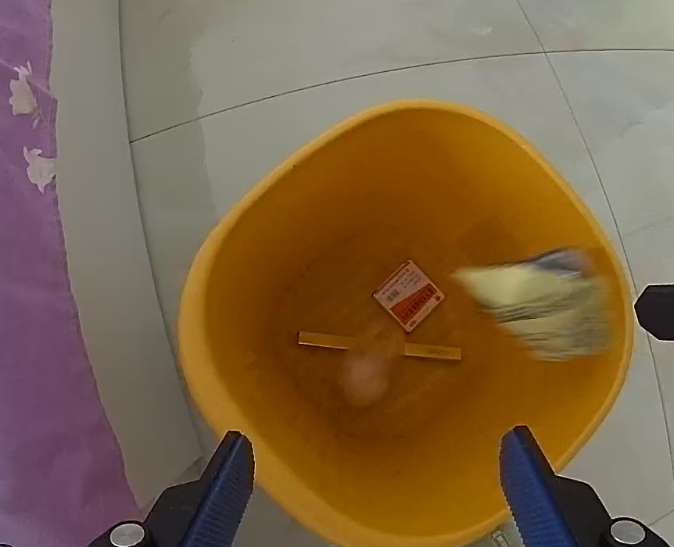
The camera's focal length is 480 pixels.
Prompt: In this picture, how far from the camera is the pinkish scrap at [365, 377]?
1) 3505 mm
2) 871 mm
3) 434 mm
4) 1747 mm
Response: 3

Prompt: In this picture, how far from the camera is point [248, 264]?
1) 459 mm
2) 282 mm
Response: 2

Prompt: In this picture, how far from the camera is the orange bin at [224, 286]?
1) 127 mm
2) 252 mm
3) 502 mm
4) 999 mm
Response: 2

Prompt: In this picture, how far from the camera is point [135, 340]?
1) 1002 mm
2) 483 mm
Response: 2

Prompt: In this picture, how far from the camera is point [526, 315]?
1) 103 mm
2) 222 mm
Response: 2

